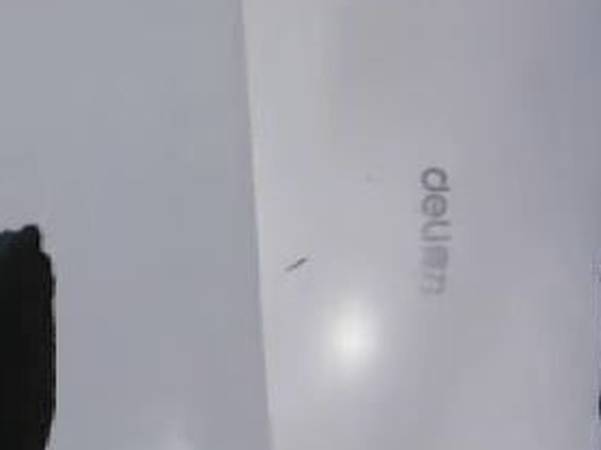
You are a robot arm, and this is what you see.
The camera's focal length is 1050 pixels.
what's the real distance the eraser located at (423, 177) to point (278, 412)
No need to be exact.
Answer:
54 mm
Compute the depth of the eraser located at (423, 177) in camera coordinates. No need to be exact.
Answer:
181 mm
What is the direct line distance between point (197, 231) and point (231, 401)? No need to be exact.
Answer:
40 mm
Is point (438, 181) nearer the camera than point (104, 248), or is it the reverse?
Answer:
point (438, 181)
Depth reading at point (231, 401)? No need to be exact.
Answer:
234 mm
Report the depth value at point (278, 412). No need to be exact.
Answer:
203 mm
